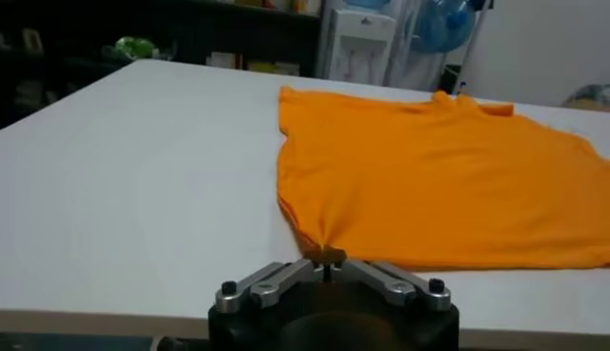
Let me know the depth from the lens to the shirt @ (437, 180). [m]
It's about 0.379 metres away.
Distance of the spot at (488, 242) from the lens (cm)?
Its depth is about 29.1 centimetres.
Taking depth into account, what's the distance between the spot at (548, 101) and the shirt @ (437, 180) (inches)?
Somewhere around 89.9 inches.
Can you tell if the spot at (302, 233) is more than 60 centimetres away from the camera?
no
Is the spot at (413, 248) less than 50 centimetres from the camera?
yes
